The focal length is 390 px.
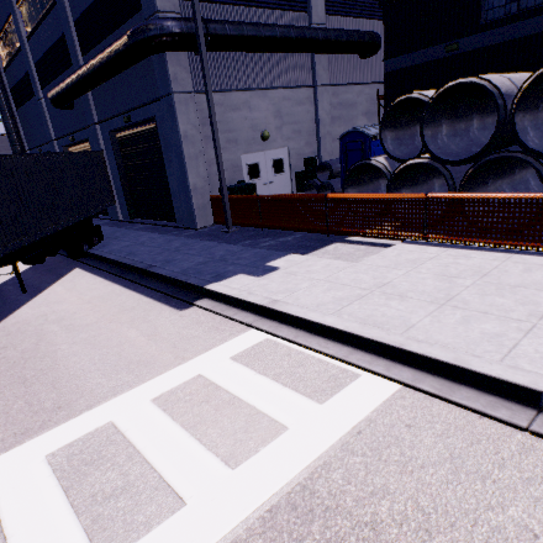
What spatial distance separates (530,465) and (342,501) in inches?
69.1

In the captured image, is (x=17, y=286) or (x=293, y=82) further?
(x=293, y=82)

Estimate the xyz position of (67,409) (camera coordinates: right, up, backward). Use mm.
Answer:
(-2882, -1943, -5209)

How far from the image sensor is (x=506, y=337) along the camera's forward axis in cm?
537

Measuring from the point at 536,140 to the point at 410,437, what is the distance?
29.5 feet

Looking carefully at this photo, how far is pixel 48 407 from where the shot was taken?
5280 millimetres

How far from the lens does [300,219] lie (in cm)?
1297

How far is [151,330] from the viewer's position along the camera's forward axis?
7.48m

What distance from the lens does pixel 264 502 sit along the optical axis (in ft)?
11.5

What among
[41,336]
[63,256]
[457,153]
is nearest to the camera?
[41,336]

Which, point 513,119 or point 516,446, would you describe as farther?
point 513,119

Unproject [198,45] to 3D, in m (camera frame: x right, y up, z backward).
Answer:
(-2.48, 7.36, -13.35)

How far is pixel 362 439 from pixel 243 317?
12.0ft

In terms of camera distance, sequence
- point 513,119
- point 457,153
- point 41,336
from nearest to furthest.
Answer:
point 41,336
point 513,119
point 457,153

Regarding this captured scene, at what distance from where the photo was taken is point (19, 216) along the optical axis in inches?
418

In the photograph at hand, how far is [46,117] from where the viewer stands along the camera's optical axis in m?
25.7

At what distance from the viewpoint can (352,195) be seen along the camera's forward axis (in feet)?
37.0

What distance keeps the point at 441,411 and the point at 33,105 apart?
106 ft

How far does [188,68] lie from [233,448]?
47.9 ft

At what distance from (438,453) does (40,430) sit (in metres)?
4.77

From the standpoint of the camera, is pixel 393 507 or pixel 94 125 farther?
pixel 94 125

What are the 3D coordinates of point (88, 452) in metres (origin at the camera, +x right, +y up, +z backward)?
(-2.16, -2.13, -4.34)

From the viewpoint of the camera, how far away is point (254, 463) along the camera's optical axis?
397 centimetres
